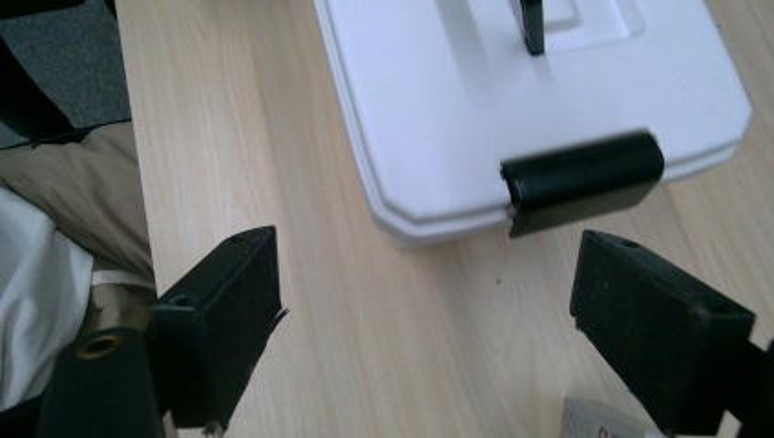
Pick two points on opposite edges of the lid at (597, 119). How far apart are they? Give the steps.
Actual size ≈ 17.5 cm
Edge pixels: (345, 119), (749, 119)
Size in the image = 749 - 345 = 404 px
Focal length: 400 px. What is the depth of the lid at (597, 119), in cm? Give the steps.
Distance from the camera = focal length · actual size / size in the image = 400 · 17.5 / 404 = 17.3 cm
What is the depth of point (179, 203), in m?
0.30
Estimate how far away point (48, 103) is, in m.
0.49
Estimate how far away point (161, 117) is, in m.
0.31
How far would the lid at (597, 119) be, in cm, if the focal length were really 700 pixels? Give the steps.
Distance from the camera = focal length · actual size / size in the image = 700 · 17.5 / 404 = 30.3 cm
